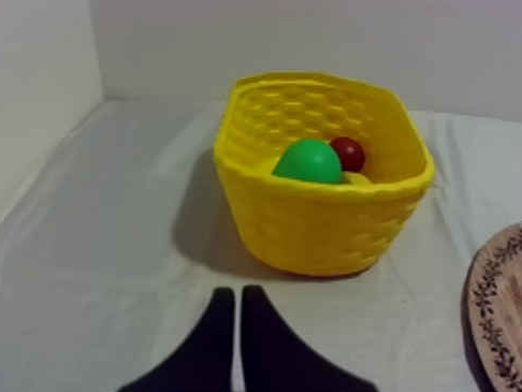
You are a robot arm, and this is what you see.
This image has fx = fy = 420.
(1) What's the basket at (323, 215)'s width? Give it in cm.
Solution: ~18.2 centimetres.
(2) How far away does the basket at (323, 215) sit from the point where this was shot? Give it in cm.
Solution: ~32.8 centimetres.
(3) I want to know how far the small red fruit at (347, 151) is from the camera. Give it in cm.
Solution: ~46.5 centimetres.
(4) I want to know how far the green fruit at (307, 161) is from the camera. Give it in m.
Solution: ~0.409 metres.
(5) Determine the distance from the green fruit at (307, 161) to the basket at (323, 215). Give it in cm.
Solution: ~9.7 centimetres.
